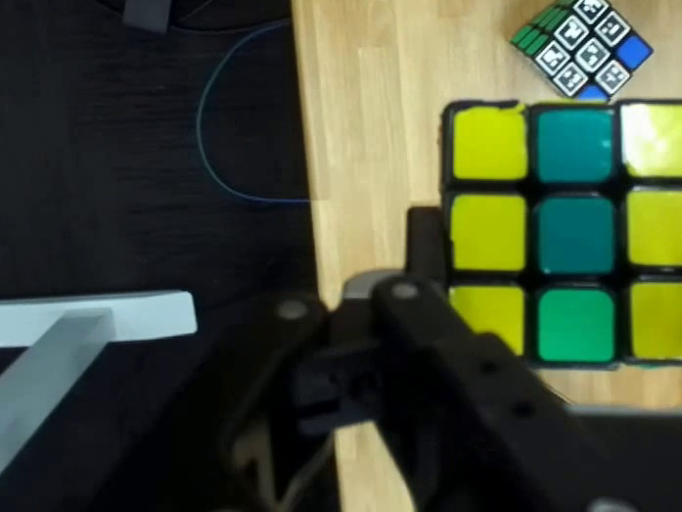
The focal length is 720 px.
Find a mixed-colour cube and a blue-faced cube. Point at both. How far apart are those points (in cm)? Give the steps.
Mixed-colour cube: at (570, 175), depth ~ 15.1 cm
Blue-faced cube: at (579, 40), depth ~ 41.7 cm
Gap across the image ~ 9.2 cm
Depth gap = 41.7 - 15.1 = 26.6 cm
Total distance = sqrt(gap across the image**2 + depth gap**2) = sqrt(9.2**2 + 26.6**2) = 28.1 cm
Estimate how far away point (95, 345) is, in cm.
115.9
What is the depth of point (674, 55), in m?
0.48
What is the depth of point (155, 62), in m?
1.21
